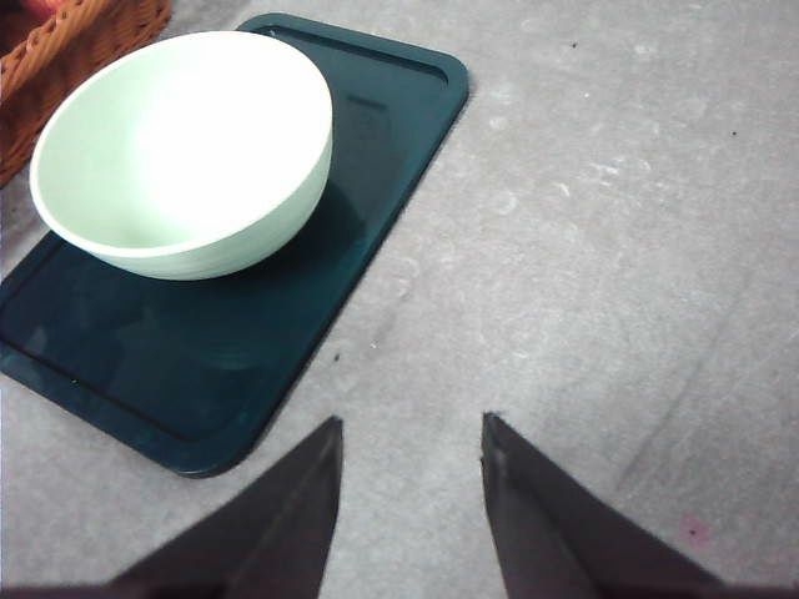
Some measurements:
What would you say the width of the bowl is?
Options: 12.6 centimetres | 25.2 centimetres
Answer: 12.6 centimetres
Judging from the image, how far is the tray at (x=181, y=368) from the bowl at (x=181, y=165)?
Options: 11.0 centimetres | 3.7 centimetres | 6.4 centimetres
Answer: 11.0 centimetres
Depth of the tray from the viewer?
Options: 25.6 centimetres | 52.1 centimetres
Answer: 25.6 centimetres
